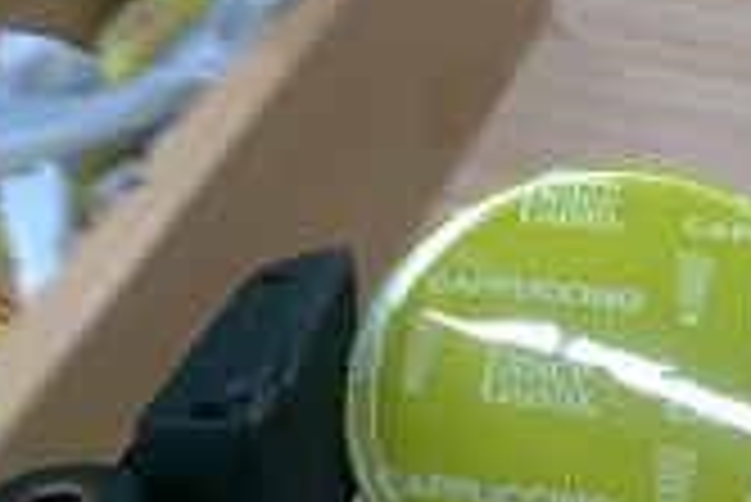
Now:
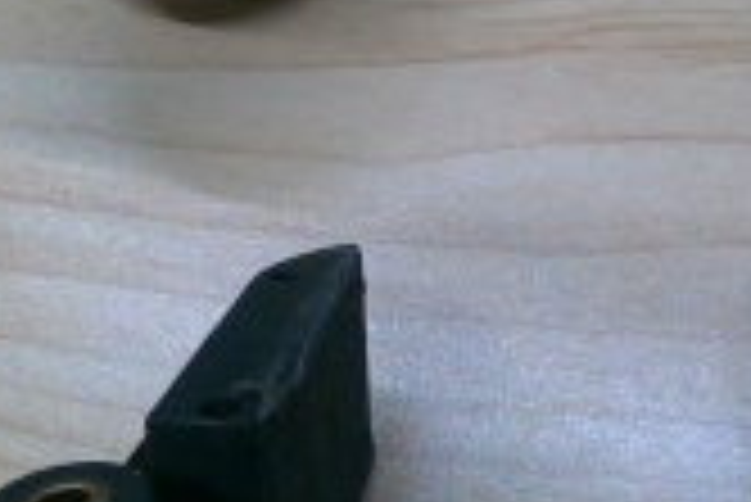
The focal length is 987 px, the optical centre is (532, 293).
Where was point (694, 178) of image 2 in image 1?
out of view
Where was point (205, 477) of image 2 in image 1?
on the gripper
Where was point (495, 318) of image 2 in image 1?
out of view
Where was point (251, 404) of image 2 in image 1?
on the gripper
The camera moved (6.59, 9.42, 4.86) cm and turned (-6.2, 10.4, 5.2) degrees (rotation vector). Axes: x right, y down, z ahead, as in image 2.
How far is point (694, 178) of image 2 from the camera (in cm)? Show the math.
Same point in image 1: out of view, so can't triangulate
Estimated depth ≈ 12.6 cm
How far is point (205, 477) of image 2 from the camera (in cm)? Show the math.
Same point in image 1: it moves with the camera, so can't triangulate
Estimated depth ≈ 6.1 cm
